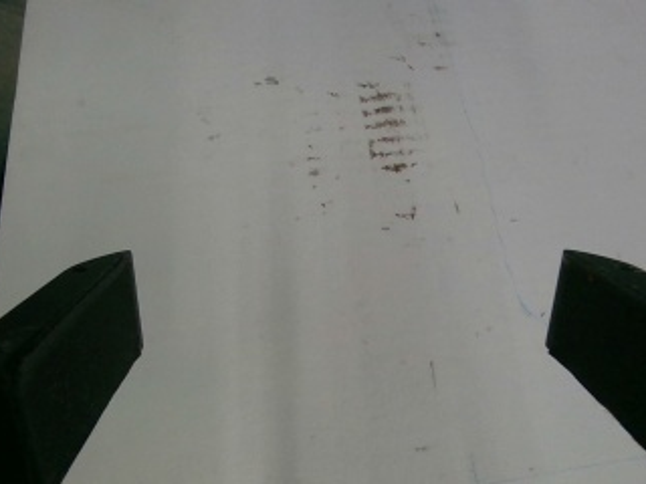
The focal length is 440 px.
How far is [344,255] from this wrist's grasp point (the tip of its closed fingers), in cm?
15.3

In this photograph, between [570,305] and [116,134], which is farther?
[116,134]

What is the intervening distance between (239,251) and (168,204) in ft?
0.168

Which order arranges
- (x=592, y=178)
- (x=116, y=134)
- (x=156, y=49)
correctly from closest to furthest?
(x=116, y=134), (x=156, y=49), (x=592, y=178)

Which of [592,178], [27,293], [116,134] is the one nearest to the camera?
[27,293]

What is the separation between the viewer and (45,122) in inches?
10.34

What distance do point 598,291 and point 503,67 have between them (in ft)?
0.994

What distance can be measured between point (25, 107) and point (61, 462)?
27.2 cm

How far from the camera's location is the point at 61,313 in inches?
2.63

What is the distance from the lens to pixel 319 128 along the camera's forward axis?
11.50 inches

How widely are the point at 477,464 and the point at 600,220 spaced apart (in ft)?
0.600

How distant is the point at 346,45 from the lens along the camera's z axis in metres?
0.319

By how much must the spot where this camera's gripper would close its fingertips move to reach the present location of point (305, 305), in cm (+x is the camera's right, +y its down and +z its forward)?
(-1.4, 3.0, 13.9)

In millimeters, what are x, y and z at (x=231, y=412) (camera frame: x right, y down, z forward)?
(-48, 89, 227)

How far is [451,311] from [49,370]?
235 millimetres

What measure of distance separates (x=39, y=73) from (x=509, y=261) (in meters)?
0.324

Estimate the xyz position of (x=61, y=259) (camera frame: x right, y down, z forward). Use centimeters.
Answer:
(-14.6, 1.0, 23.8)

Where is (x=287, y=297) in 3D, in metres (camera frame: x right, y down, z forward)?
(-0.021, 0.032, 0.252)

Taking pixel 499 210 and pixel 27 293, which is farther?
pixel 499 210

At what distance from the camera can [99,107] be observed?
0.271 metres

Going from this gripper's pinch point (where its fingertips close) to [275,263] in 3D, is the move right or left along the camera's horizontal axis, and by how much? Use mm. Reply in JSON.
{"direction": "left", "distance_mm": 32}

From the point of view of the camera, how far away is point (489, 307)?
0.885 feet

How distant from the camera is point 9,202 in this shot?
24.3 centimetres

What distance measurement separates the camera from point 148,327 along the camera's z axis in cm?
23.3

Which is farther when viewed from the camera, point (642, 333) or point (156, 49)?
point (156, 49)

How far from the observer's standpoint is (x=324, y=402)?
0.236m

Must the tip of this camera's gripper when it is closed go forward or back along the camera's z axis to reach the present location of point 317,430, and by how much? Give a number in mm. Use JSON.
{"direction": "forward", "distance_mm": 118}
